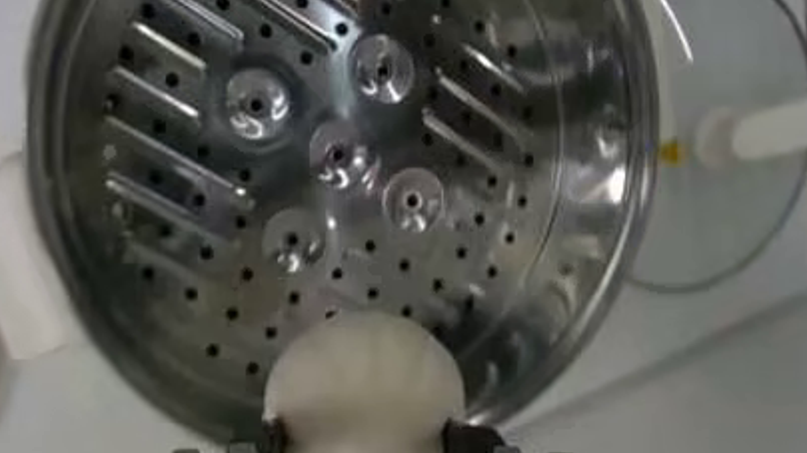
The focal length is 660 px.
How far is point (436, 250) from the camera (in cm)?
38.9
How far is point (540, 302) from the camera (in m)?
0.387
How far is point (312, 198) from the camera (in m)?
0.361
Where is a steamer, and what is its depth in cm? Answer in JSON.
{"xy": [336, 132], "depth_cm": 35.7}
